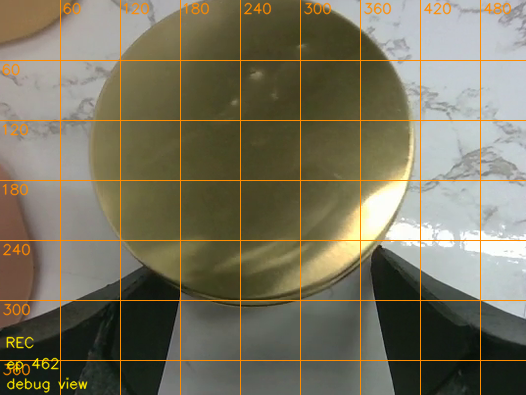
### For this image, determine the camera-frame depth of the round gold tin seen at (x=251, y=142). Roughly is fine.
10 centimeters

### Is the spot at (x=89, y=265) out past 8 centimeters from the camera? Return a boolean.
True

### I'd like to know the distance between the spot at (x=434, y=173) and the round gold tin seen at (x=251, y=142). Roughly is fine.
10 centimeters

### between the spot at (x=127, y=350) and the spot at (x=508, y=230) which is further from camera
The spot at (x=508, y=230)

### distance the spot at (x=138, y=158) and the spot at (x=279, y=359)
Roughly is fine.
9 centimeters

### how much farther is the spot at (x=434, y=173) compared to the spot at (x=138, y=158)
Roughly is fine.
6 centimeters

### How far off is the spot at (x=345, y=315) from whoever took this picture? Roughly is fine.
15 centimeters

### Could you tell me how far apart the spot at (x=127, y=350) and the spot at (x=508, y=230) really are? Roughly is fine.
15 centimeters

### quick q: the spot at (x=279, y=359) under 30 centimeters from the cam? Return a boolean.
True

